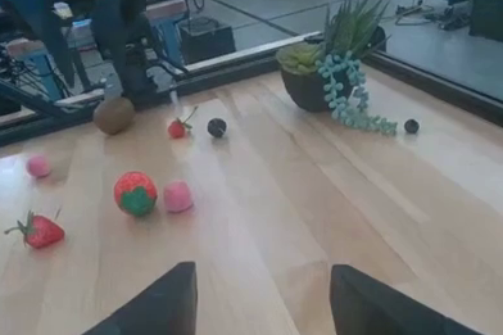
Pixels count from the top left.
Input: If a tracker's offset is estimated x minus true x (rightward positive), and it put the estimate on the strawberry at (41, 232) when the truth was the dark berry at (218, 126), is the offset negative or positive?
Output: negative
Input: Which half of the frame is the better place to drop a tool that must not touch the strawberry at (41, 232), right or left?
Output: right
